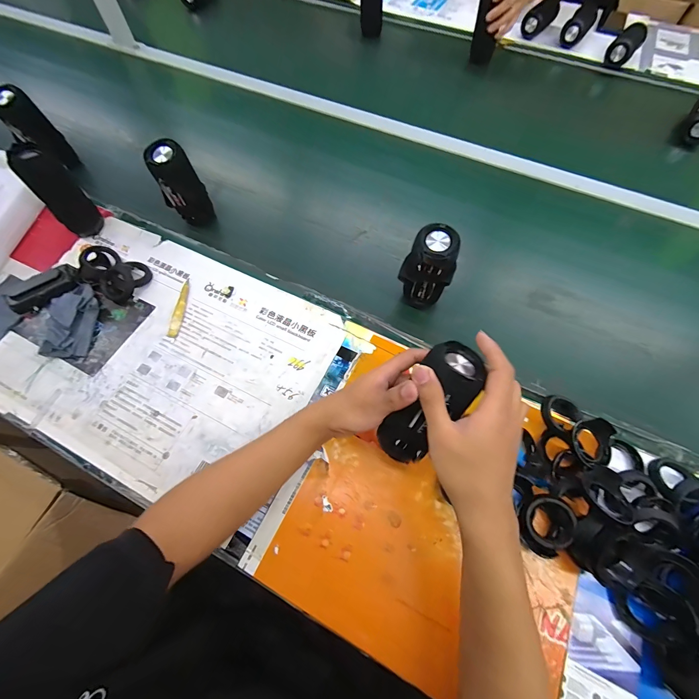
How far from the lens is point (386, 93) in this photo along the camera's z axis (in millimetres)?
1111

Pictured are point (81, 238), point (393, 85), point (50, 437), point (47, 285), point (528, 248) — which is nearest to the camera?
point (50, 437)

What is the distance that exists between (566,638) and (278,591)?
33.7cm

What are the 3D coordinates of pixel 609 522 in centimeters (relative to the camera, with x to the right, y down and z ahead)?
(29.5, 19.7, 36.7)

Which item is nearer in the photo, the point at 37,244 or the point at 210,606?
the point at 210,606

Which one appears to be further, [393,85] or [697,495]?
[393,85]

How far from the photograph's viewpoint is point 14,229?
621 mm

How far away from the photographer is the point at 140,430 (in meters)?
0.475

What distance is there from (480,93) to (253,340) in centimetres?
109.9

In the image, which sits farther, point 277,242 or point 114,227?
point 277,242

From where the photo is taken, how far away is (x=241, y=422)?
1.562ft

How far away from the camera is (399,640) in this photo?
1.217 feet

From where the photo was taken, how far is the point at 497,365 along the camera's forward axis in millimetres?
317

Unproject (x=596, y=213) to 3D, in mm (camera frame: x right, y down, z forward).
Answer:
(581, -321, 760)

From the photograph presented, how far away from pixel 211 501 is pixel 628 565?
48.4 cm

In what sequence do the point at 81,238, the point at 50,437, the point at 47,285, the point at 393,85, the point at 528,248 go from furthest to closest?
the point at 393,85 → the point at 528,248 → the point at 81,238 → the point at 47,285 → the point at 50,437

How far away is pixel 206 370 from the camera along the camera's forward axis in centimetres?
51.3

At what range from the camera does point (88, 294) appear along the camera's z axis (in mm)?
558

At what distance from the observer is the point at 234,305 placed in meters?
0.567

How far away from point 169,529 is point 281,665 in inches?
7.88

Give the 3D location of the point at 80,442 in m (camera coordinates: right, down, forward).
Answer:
(-0.389, 0.134, 0.467)

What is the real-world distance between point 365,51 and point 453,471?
1.334 meters

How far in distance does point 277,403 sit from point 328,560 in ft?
0.708
